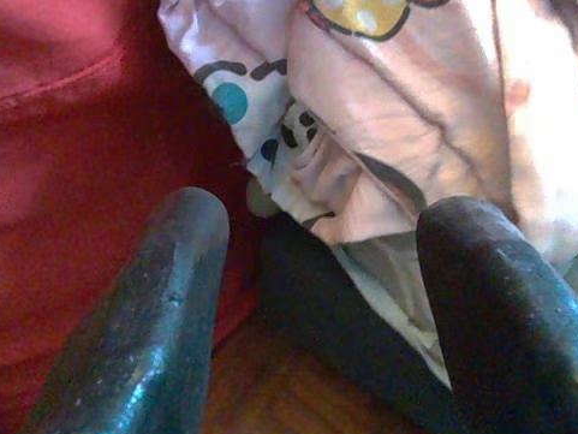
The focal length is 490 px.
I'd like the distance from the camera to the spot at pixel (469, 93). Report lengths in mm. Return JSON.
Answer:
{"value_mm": 253}
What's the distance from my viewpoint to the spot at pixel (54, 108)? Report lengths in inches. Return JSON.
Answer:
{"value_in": 10.9}
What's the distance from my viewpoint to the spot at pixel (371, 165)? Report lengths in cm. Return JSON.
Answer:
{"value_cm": 26.8}
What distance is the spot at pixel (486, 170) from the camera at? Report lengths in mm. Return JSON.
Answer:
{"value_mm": 257}
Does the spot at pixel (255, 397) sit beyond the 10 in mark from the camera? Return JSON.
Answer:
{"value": true}
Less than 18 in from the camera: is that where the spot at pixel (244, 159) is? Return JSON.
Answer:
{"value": true}
